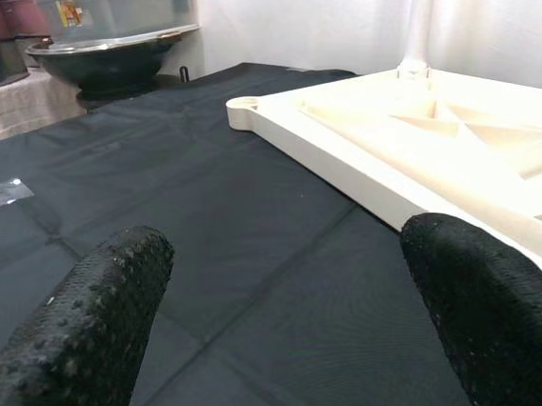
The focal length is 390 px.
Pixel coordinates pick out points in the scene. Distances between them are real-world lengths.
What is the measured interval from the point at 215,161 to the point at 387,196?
0.724 ft

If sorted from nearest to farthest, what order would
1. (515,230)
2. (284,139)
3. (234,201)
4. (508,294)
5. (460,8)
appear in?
(508,294) → (515,230) → (234,201) → (284,139) → (460,8)

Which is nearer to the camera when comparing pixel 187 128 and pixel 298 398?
pixel 298 398

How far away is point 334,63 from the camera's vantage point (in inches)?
33.38

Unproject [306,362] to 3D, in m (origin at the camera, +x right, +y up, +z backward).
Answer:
(0.020, -0.091, -0.221)

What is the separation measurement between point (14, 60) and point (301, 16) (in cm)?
79.0

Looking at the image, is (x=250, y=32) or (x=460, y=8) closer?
(x=460, y=8)

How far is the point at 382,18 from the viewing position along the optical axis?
756mm

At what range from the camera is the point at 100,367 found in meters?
0.063

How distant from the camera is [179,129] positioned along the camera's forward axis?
575mm

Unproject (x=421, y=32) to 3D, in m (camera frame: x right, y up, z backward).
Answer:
(0.229, 0.260, -0.591)

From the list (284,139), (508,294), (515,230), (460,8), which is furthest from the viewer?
(460,8)

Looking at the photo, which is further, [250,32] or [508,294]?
[250,32]

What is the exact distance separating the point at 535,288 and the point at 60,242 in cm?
35.6

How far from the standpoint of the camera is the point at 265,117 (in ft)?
1.605

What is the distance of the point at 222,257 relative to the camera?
306 mm

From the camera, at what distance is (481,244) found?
7.8 centimetres

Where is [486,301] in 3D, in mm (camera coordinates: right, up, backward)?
(40, -18, -72)

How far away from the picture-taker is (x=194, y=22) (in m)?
0.992

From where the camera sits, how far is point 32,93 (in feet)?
3.245

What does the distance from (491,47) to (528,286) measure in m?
0.748

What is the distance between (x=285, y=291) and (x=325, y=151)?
171 mm

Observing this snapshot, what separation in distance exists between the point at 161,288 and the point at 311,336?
0.537 feet
